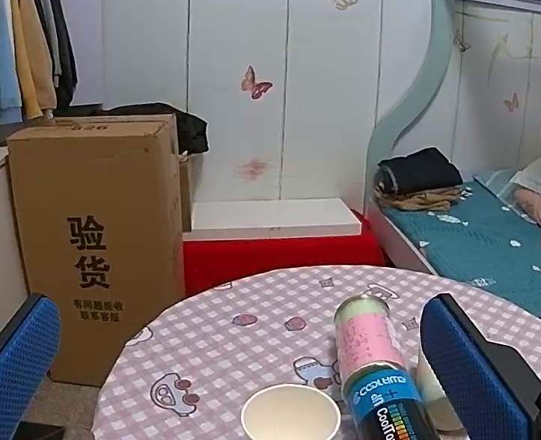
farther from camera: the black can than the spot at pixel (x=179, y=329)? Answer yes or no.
No
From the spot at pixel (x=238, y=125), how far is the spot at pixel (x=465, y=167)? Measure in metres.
1.08 m
